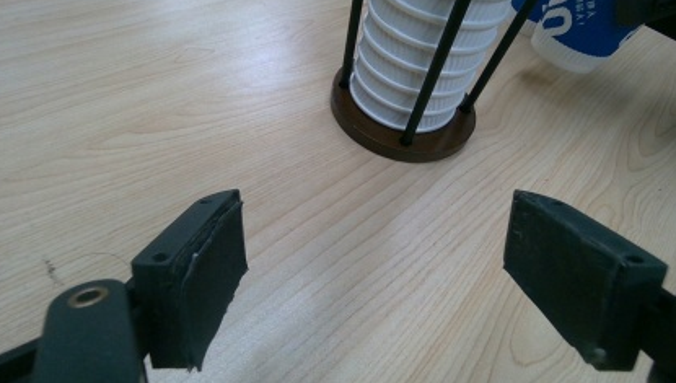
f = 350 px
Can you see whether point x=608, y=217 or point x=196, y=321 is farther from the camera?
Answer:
point x=608, y=217
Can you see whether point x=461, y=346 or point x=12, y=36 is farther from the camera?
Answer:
point x=12, y=36
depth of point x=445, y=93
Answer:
21.4 centimetres
